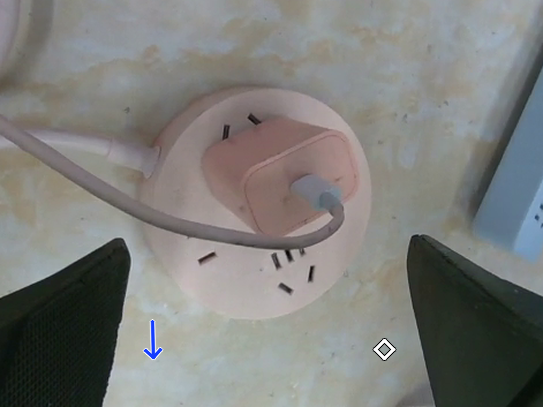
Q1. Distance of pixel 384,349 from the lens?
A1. 29.3cm

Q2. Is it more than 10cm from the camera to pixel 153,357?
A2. yes

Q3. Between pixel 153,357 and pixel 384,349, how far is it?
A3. 13.4cm

